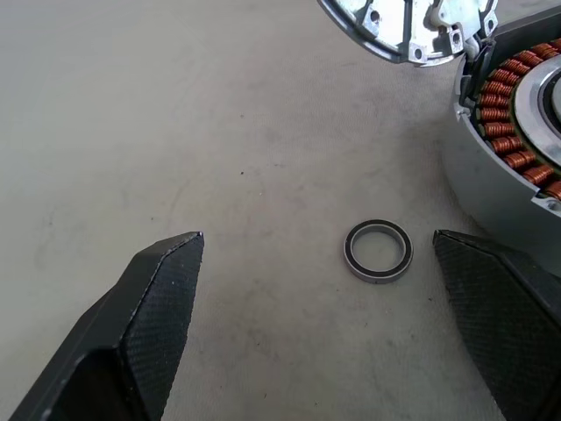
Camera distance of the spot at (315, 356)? roughly 93 mm
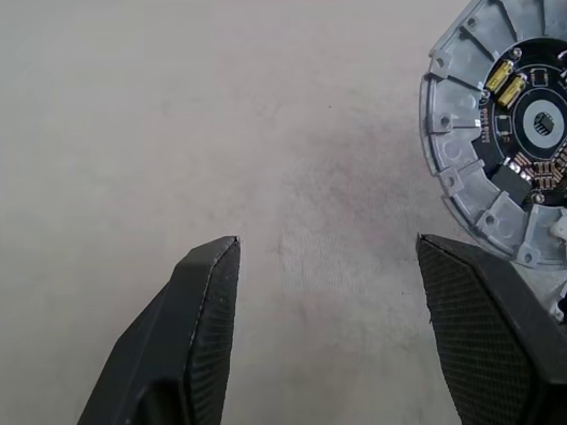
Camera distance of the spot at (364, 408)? roughly 129 mm
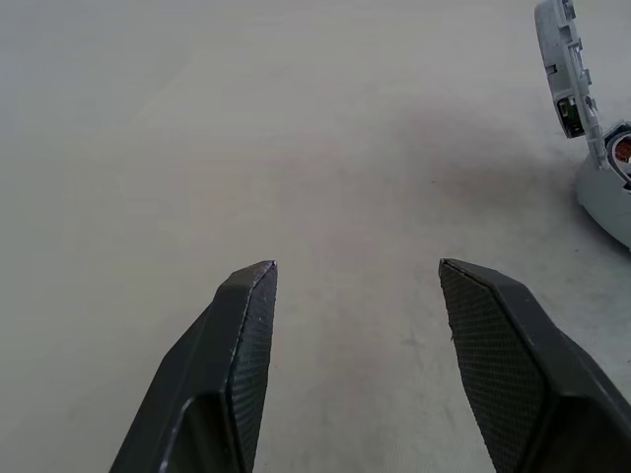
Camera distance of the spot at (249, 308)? roughly 73 mm
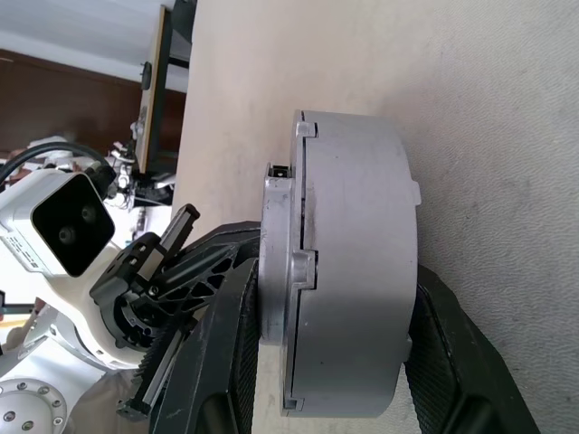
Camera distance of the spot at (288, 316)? roughly 74 mm
